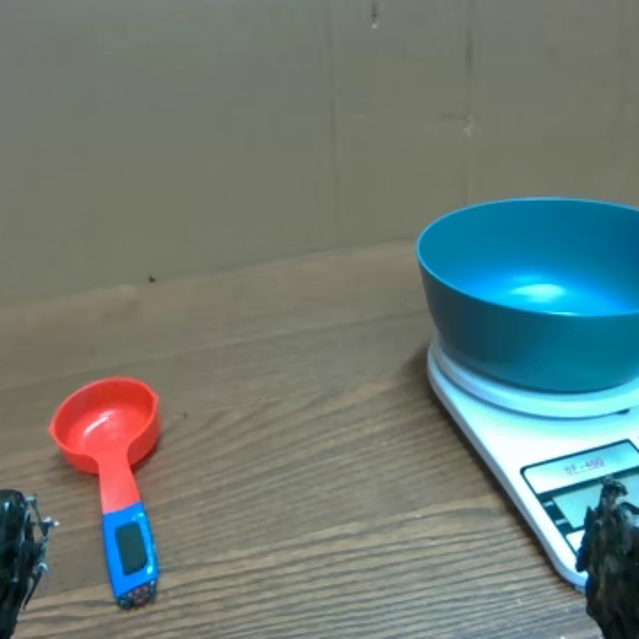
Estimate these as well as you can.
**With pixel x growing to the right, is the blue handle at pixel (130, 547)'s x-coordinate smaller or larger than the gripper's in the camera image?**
smaller

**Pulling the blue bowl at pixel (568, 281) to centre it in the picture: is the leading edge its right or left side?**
left

